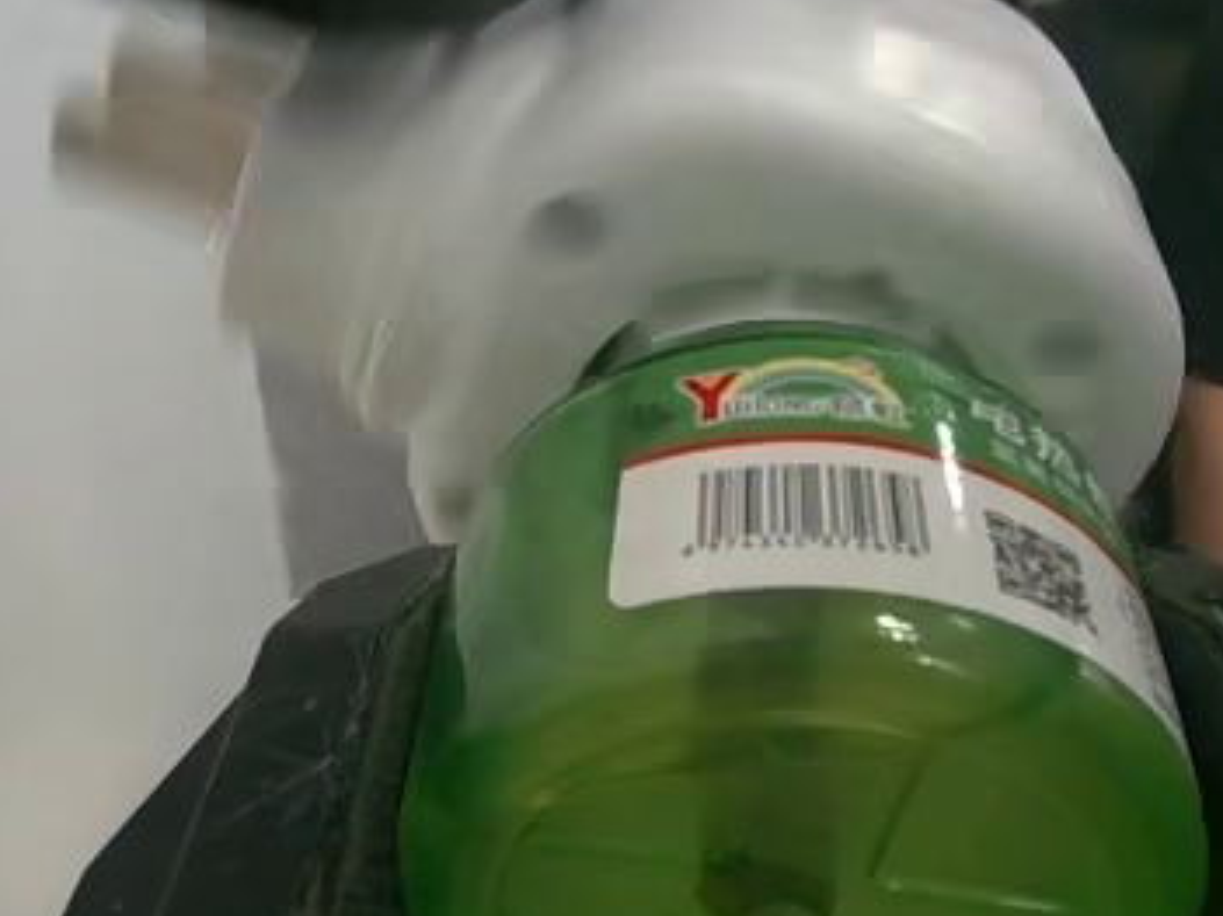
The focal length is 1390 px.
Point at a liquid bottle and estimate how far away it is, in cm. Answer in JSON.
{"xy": [810, 767], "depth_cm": 6.4}
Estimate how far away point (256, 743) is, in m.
0.07
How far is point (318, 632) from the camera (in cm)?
7.8
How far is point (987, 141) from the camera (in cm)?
9.0
